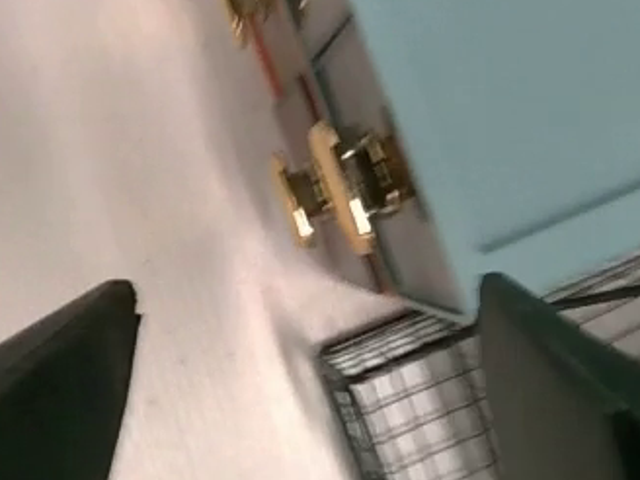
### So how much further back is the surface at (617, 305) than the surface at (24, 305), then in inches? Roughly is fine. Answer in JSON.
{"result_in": 2}

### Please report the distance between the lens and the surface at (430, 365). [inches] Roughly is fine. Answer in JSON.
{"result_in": 13}

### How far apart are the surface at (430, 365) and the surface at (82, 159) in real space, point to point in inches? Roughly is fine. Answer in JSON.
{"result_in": 7}

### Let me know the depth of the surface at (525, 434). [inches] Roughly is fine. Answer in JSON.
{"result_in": 4}

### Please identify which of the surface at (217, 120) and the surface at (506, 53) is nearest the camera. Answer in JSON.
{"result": "surface at (506, 53)"}

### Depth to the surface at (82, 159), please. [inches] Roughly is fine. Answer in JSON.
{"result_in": 12}

